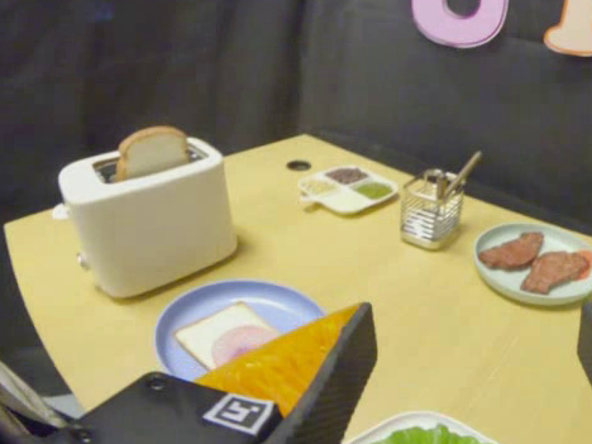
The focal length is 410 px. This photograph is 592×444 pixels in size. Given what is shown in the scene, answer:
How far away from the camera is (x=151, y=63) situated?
2.983 feet

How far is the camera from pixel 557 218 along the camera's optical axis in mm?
742

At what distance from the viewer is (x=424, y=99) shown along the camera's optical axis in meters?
0.89

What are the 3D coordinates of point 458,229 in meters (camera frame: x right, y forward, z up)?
(0.278, 0.680, -0.018)

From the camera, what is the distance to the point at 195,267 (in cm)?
56.8

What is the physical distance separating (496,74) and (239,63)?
0.67m

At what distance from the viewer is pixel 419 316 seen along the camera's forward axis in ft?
1.64

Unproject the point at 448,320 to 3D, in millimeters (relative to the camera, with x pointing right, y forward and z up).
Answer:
(178, 486, -146)

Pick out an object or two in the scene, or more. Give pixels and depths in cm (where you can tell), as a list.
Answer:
- wooden table (456, 337): 46.1 cm
- wire holder (430, 211)
- white toaster (148, 223): 49.0 cm
- pale green plate (540, 262): 53.8 cm
- blue plate (278, 301): 51.8 cm
- divided white dish (348, 189): 79.3 cm

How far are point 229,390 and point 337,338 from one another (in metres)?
0.04

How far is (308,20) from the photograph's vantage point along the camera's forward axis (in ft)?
3.48

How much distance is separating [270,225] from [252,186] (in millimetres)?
169

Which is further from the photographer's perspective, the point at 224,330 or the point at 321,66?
the point at 321,66

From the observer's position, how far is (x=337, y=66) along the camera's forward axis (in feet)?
3.53

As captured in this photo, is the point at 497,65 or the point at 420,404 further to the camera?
the point at 497,65

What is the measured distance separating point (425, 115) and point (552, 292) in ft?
1.91

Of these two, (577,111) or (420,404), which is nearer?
(420,404)

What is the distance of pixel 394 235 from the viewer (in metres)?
0.67
